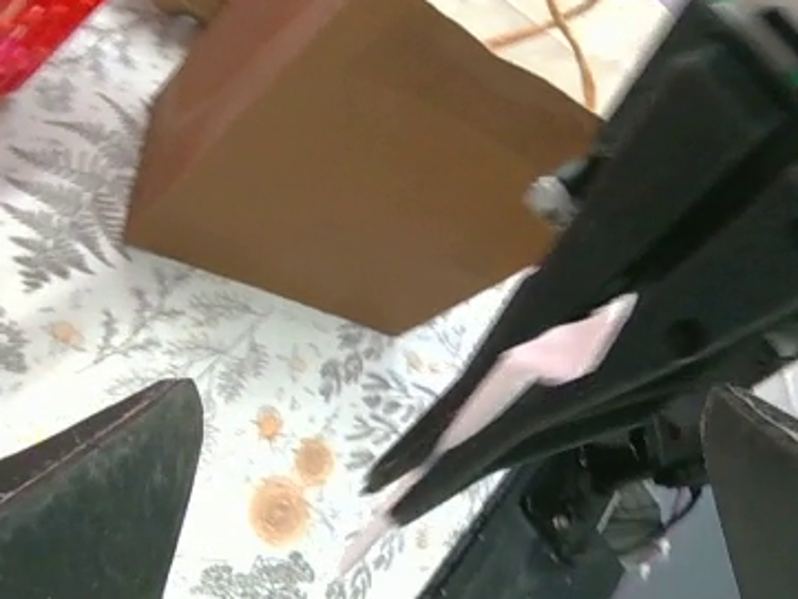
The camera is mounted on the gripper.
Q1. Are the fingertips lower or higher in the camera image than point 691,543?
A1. higher

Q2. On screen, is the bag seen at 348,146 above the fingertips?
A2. yes

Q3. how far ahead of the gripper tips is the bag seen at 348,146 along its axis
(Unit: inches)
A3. 10.0

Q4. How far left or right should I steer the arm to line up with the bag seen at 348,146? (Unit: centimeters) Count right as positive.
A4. -5.7

